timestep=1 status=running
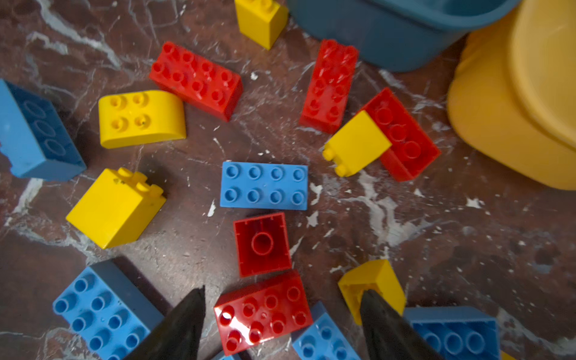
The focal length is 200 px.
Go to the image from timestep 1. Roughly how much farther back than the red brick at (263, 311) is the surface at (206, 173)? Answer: 1.0 inches
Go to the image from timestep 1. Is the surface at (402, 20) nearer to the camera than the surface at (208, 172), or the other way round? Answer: The surface at (402, 20)
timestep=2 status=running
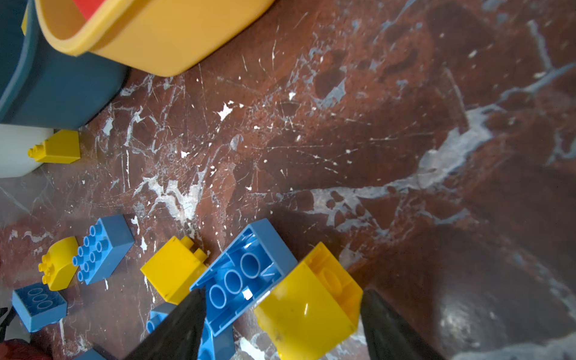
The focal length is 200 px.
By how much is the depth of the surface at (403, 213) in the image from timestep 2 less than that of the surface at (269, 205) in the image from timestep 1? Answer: 1.9 inches
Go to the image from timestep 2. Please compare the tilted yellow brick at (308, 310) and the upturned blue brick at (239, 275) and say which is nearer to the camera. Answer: The tilted yellow brick
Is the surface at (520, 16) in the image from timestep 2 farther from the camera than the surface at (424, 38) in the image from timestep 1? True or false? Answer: False
